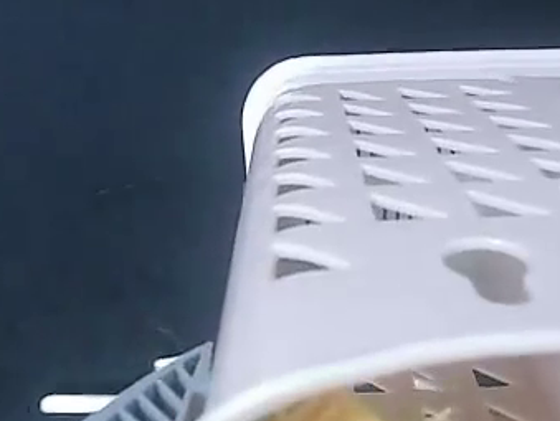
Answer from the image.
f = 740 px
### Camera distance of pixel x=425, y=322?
8.3 cm.

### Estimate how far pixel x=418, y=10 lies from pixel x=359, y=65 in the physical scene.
2.4 cm.

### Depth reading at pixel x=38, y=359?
25.0 cm.

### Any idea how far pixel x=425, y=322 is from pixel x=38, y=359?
19.6 cm.

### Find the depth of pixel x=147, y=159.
24.0 cm.

